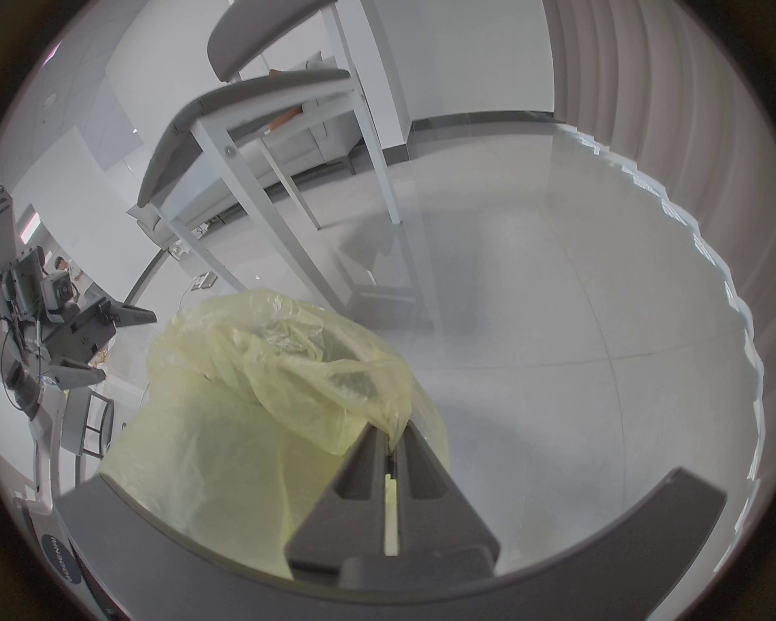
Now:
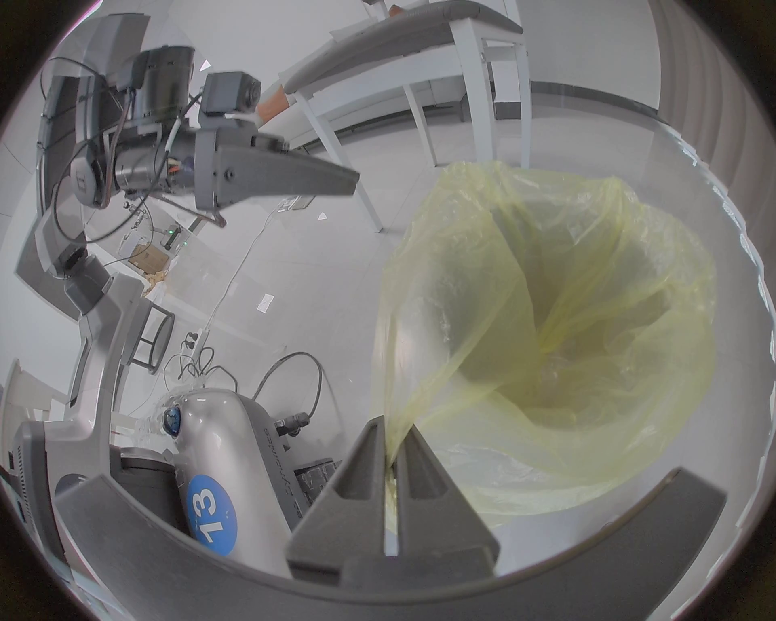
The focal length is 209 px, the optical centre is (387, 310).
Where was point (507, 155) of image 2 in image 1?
[385, 203]
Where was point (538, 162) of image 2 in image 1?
[414, 204]
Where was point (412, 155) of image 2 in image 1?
[303, 219]
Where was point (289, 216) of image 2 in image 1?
[199, 294]
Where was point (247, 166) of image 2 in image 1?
moved
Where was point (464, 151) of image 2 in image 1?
[346, 208]
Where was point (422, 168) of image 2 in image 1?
[307, 234]
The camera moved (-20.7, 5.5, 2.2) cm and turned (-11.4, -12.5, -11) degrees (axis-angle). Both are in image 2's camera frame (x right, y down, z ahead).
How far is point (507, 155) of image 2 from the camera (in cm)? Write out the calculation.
Same point in image 1: (385, 203)
Lens distortion: too large to triangulate
Depth ≈ 57.9 cm
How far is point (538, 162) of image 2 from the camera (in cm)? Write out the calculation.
Same point in image 1: (414, 204)
Lens distortion: too large to triangulate
Depth ≈ 51.4 cm
